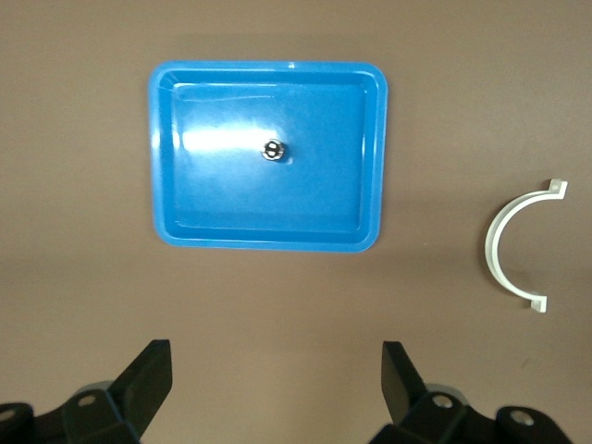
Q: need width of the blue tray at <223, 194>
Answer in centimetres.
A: Close to 33.2cm.
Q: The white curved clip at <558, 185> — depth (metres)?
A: The white curved clip at <558, 185> sits about 0.502m away.
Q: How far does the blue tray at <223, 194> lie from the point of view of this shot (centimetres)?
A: The depth is 55.1cm.
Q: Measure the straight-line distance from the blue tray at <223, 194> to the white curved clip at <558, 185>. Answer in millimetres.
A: I'd say 485mm.
